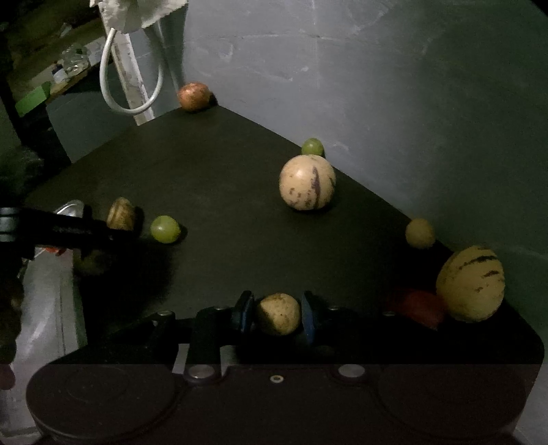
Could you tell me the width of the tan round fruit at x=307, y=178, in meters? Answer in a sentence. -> The estimated width of the tan round fruit at x=307, y=178 is 0.048 m.
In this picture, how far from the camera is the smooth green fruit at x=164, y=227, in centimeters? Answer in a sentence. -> The depth of the smooth green fruit at x=164, y=227 is 21.6 cm.
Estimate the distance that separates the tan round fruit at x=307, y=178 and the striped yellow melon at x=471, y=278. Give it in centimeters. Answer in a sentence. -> Between the tan round fruit at x=307, y=178 and the striped yellow melon at x=471, y=278, the distance is 14.5 cm.
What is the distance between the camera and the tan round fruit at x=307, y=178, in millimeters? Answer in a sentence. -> From the lens, the tan round fruit at x=307, y=178 is about 205 mm away.
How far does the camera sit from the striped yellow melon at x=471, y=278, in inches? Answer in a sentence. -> The striped yellow melon at x=471, y=278 has a depth from the camera of 4.8 in.
